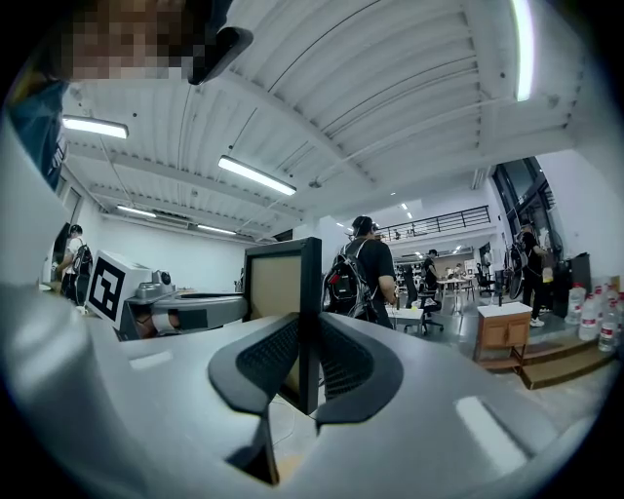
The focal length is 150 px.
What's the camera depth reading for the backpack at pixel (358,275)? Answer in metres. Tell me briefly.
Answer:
Its depth is about 0.89 meters.
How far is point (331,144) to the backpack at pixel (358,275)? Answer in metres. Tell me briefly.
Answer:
I get 1.57 meters.
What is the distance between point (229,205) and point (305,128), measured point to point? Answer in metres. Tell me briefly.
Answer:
~2.94 meters
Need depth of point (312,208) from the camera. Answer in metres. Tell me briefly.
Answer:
I'd say 3.48 meters.
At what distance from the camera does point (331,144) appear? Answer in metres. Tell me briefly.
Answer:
1.58 meters from the camera.
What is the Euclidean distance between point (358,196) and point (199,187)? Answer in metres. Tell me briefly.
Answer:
Approximately 2.97 meters.
